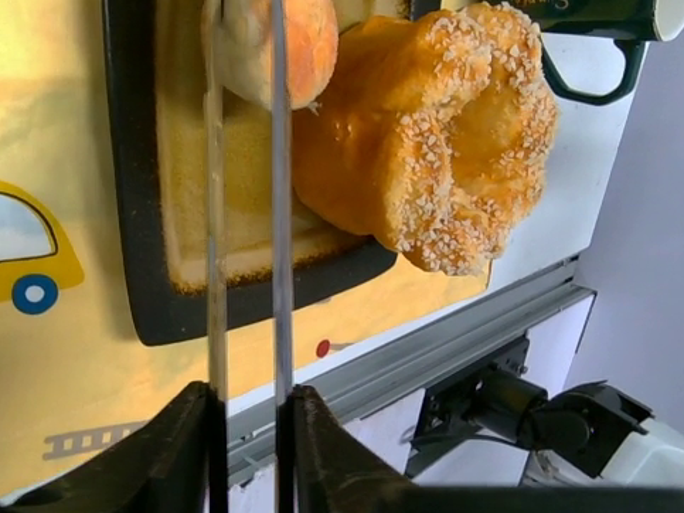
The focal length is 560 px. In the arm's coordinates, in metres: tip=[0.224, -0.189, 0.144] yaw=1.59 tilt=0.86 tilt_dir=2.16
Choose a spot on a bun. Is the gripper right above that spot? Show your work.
Bun: pixel (305, 38)
Going straight down, the gripper lands at: (48, 275)
Offset right in the picture ≈ 0.086 m
Offset up in the picture ≈ 0.087 m
Picture right, in the arm's axes = (cos(yaw), sin(yaw)) = (cos(1.59), sin(1.59)) = (-0.019, 1.000)
Picture up, in the arm's axes = (-sin(yaw), cos(yaw)) = (-1.000, -0.019)
Move = offset right * picture right + offset up * picture up = 0.086 * (-0.019, 1.000) + 0.087 * (-1.000, -0.019) = (-0.089, 0.084) m
New position = tip + move = (0.224, -0.189) + (-0.089, 0.084) = (0.135, -0.105) m
Distance to move = sqrt((-0.089)^2 + 0.084^2) = 0.122 m
Lined up (within 0.02 m)? 0.122 >= 0.02, so no
